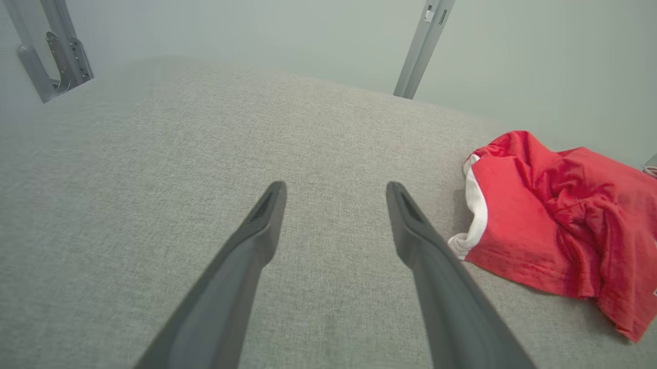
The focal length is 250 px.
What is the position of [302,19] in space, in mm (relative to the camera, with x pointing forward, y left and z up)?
(618, 67, 398)

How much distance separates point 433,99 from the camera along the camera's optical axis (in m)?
0.766

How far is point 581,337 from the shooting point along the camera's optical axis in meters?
0.174

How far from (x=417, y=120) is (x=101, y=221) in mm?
358

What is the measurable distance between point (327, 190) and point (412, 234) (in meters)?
0.141

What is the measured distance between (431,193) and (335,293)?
0.140m

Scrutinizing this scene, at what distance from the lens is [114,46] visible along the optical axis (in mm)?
639

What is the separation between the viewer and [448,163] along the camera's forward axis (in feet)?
0.950

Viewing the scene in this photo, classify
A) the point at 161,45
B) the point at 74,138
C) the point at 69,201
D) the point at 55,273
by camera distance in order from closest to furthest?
the point at 55,273, the point at 69,201, the point at 74,138, the point at 161,45

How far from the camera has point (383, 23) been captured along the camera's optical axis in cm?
63.1

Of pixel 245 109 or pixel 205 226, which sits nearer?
pixel 205 226

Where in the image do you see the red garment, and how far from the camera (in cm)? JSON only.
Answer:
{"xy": [554, 215], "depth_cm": 20.9}

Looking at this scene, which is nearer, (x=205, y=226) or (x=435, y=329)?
(x=435, y=329)

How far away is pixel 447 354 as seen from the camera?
59 millimetres

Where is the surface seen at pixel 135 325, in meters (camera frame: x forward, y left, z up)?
(0.134, 0.108, -0.082)

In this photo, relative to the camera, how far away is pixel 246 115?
0.283 meters

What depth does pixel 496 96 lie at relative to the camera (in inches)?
29.70

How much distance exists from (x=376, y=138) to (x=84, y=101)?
1.033 ft
